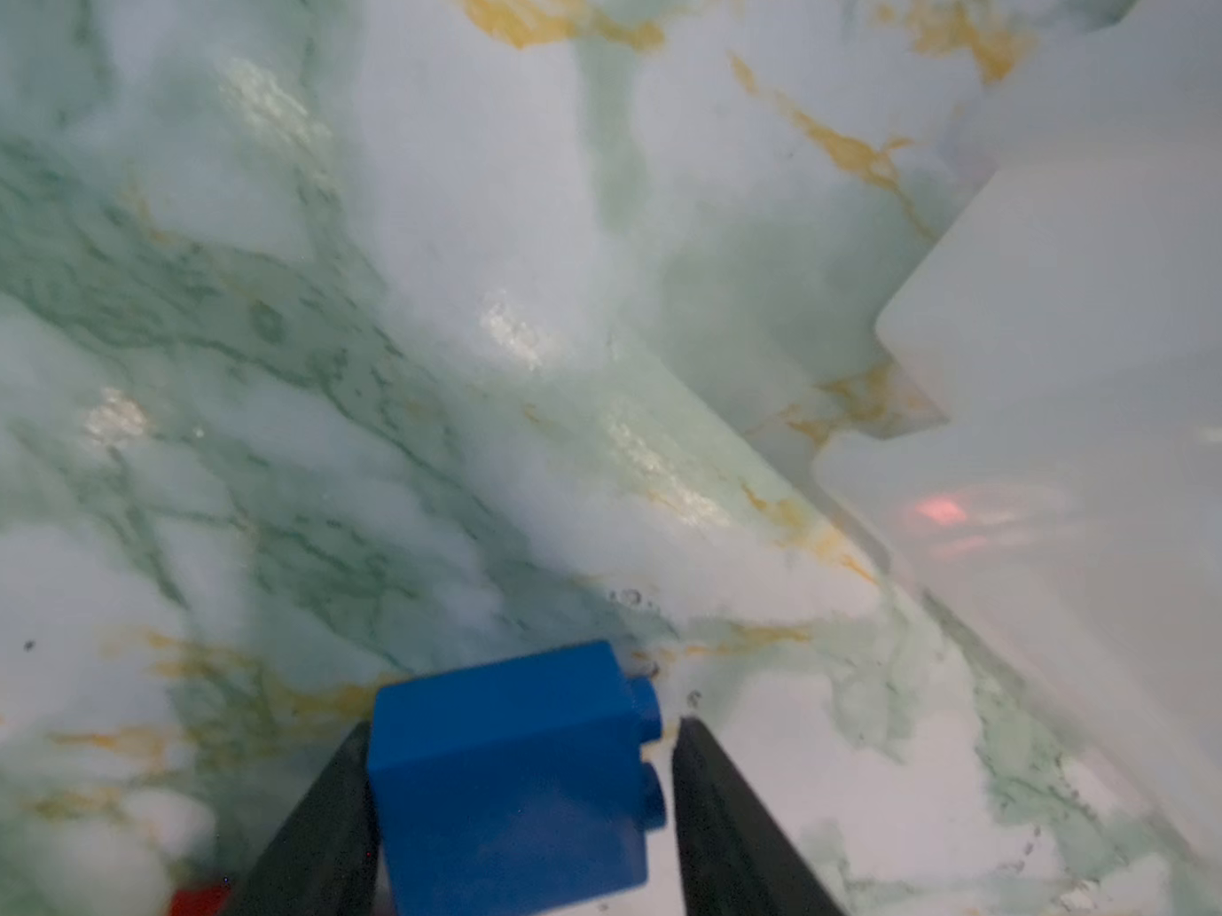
sensor-to-blue lego distance:
3 inches
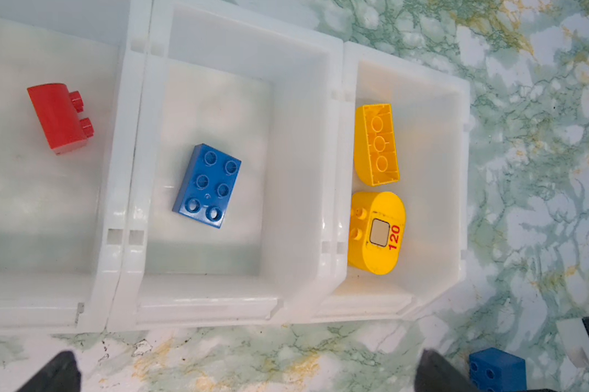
sensor-to-rounded yellow lego located at (377,208) distance:
12 inches
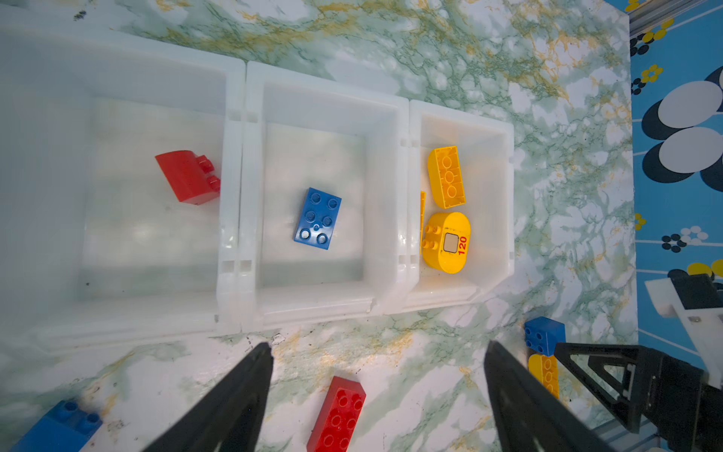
sensor-to-blue brick located at (317,222) distance:
9 inches
